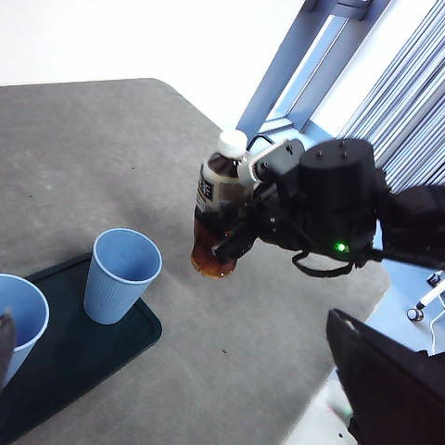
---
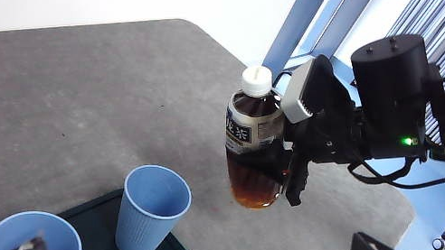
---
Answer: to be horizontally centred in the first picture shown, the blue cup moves right.
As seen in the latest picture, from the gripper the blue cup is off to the left.
